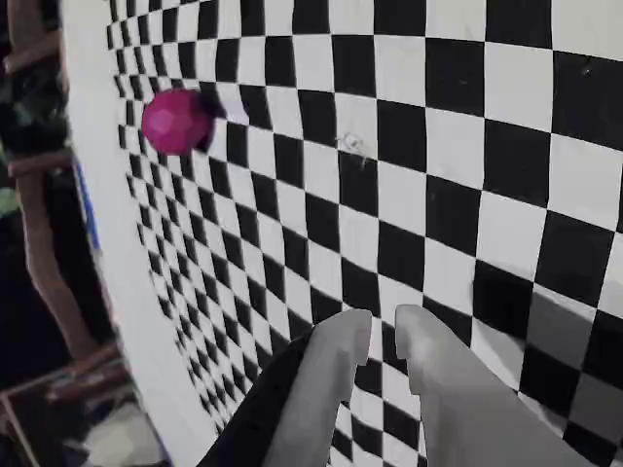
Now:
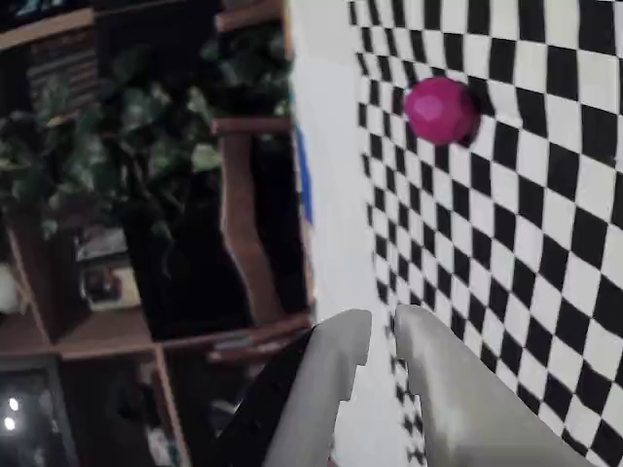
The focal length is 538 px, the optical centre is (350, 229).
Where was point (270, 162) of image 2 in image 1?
[62, 196]
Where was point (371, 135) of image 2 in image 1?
[130, 155]
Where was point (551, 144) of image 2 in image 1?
[275, 135]
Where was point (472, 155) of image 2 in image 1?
[210, 159]
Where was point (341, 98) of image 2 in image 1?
[105, 123]
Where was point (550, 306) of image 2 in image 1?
[302, 296]
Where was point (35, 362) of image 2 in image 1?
out of view
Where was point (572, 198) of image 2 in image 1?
[301, 186]
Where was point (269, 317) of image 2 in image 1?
[83, 351]
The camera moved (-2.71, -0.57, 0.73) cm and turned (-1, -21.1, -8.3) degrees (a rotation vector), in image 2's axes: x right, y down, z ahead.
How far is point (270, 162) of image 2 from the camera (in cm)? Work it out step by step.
Same point in image 1: (62, 196)
Lens distortion: too large to triangulate
Depth by eye ~ 96.2 cm
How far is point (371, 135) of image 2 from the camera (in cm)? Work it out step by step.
Same point in image 1: (130, 155)
Lens distortion: too large to triangulate
Depth by eye ~ 39.3 cm
